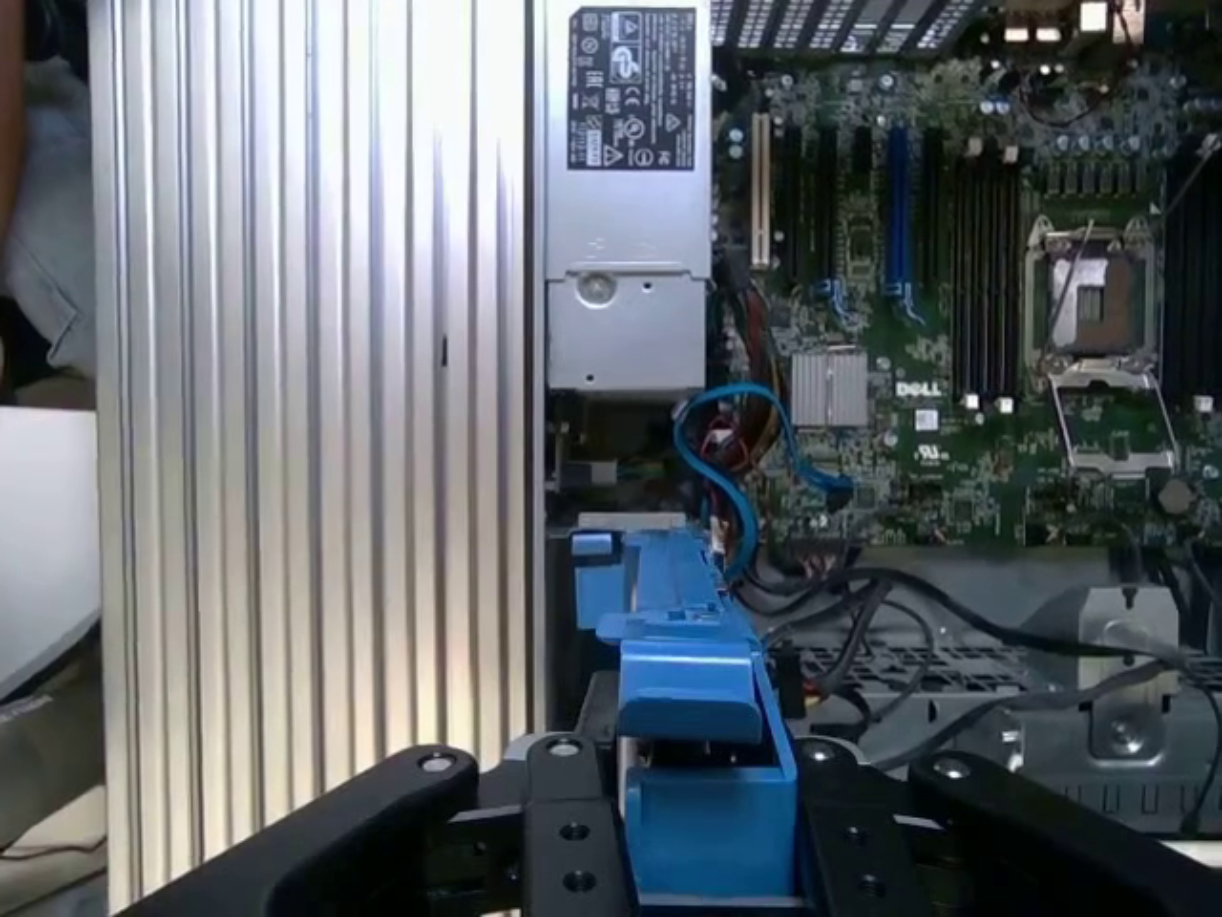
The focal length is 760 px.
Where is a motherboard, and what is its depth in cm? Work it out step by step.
Location: (978, 239)
Edge pixels: (967, 60), (967, 543)
Apparent size = 543 - 60 = 483 px
Physical size ~ 28.0 cm
Distance from the camera = focal length * physical size / apparent size = 760 * 28.0 / 483 = 44.1 cm
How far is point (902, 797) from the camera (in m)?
0.111
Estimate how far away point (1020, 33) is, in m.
0.419
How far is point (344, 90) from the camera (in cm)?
45.7
